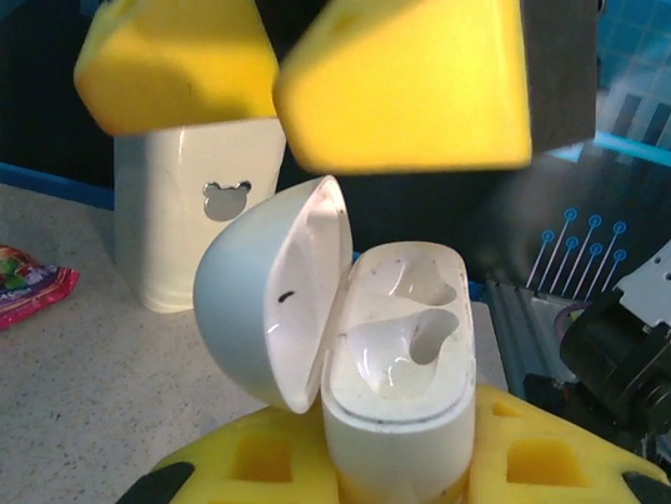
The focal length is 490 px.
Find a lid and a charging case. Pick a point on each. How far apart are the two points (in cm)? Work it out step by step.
Lid: at (270, 273), depth ≈ 6.0 cm
Charging case: at (301, 323), depth ≈ 6.8 cm
Gap in the image plane ≈ 0.8 cm
Depth gap = 6.8 − 6.0 = 0.8 cm
Total distance = √(gap in the image plane² + depth gap²) = √(0.8² + 0.8²) = 1.1 cm
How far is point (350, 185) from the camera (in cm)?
66.7
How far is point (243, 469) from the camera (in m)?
0.066
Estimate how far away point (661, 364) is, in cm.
33.6
